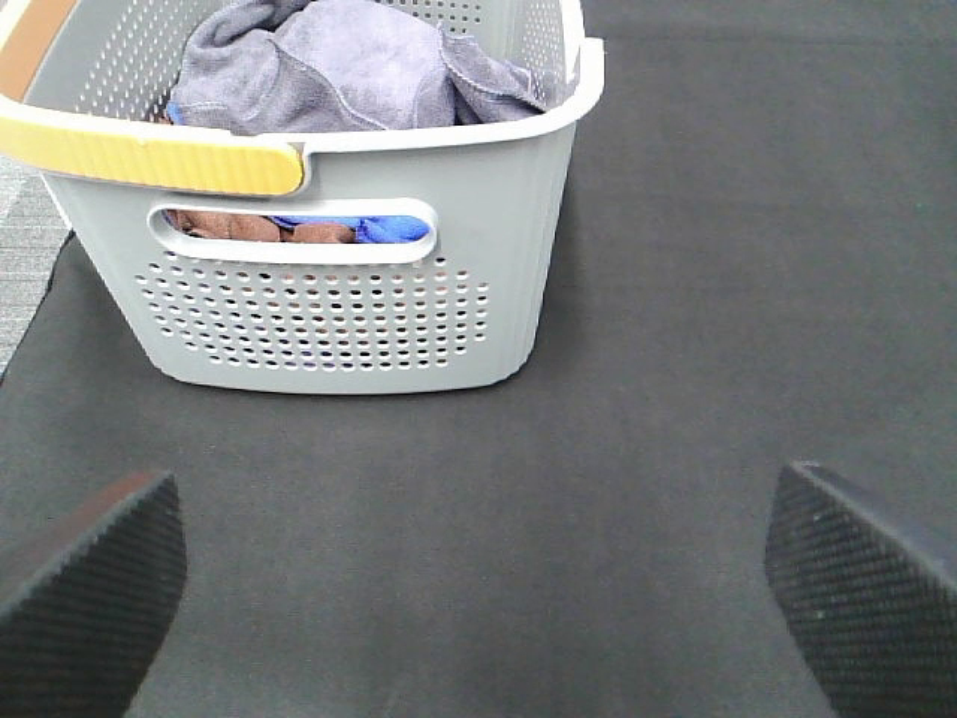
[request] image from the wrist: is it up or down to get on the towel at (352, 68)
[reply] up
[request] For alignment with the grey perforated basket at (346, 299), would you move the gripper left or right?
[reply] left
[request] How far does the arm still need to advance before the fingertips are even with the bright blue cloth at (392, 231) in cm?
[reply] 31.7cm
